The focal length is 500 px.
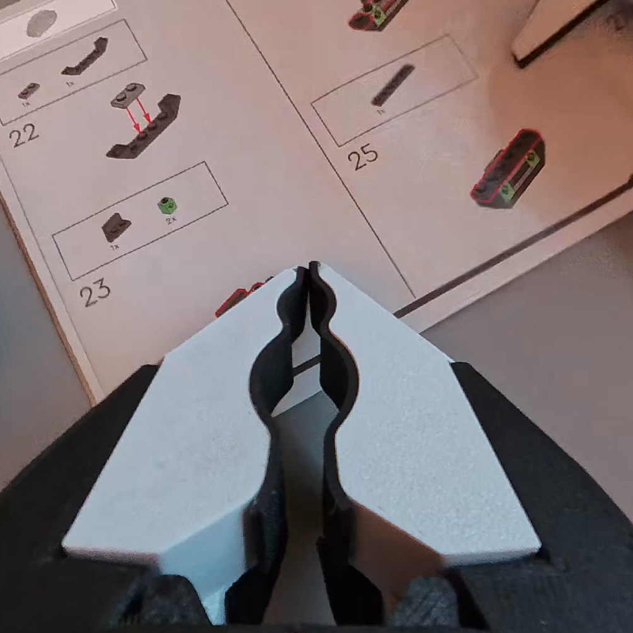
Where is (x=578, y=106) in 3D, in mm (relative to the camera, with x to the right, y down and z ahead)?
(87, -70, 167)

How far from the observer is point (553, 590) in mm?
60

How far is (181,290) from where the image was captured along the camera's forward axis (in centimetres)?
15.6

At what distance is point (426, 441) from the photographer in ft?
0.262

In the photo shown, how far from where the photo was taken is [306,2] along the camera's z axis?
18.0 centimetres

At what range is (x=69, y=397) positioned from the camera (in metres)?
0.148

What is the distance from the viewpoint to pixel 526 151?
16.2 centimetres

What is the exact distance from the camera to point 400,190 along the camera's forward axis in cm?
16.1

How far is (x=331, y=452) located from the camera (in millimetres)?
78

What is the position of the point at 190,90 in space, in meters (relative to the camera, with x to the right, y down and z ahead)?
(-0.043, -0.079, 0.174)

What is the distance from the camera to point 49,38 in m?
0.182
